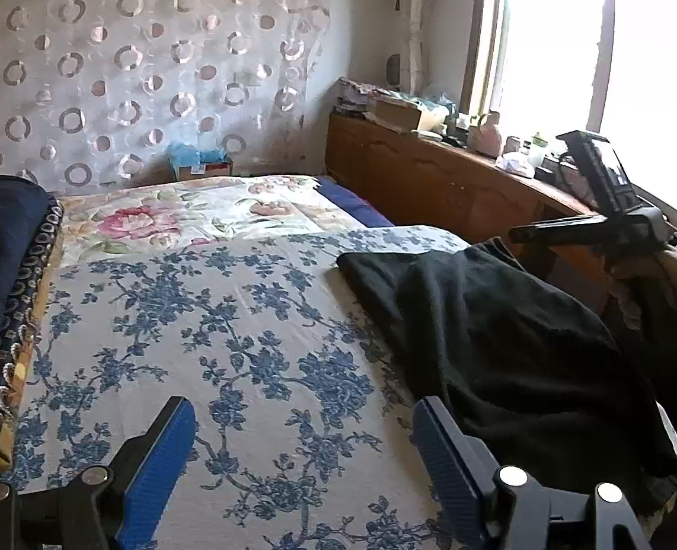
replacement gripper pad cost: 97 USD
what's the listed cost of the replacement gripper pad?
97 USD
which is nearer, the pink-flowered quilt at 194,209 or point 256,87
Looks like the pink-flowered quilt at 194,209.
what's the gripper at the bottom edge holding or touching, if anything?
Nothing, its jaws are open and empty
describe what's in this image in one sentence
A robot gripper's view of a bedroom, with floral covers and a dark cloth on the bed, a cluttered wooden cabinet by a bright window, and a hand holding another gripper-like device on the right.
